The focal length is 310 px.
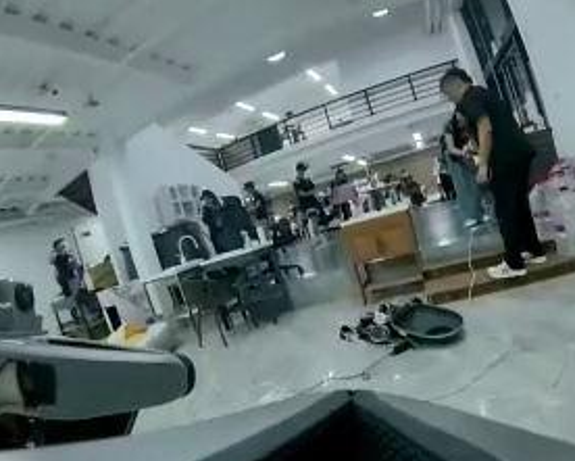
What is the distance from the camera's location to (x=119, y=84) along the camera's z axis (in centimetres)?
317.1

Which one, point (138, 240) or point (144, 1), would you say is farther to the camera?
point (138, 240)

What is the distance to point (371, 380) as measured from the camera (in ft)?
4.90

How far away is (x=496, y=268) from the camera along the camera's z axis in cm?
202.4

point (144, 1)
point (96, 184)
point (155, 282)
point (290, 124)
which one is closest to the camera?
point (144, 1)

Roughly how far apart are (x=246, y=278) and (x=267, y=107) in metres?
3.24

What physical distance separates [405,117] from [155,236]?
13.768 ft

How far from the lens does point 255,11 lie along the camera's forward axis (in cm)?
265.1

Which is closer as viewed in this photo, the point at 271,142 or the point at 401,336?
the point at 401,336

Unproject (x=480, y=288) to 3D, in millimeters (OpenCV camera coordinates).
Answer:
(1384, 427, 1972)

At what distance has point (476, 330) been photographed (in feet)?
5.07

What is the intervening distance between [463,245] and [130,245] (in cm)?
407.9

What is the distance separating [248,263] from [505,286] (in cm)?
255.0

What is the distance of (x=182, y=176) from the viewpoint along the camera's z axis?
594.3cm

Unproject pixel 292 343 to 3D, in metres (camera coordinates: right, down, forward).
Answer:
(0.023, 0.890, 2.422)

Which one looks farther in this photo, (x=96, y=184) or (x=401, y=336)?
(x=96, y=184)

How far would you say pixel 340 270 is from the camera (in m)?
3.19

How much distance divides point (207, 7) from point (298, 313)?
2.95m

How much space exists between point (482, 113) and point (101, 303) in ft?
15.36

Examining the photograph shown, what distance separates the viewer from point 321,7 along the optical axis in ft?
8.71

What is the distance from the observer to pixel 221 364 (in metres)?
2.45

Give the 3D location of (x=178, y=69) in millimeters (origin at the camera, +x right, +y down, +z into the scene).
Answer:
(-1235, -1728, 3263)

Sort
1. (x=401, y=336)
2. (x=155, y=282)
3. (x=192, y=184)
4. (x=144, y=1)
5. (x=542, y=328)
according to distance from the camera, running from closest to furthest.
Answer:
(x=542, y=328), (x=401, y=336), (x=144, y=1), (x=155, y=282), (x=192, y=184)
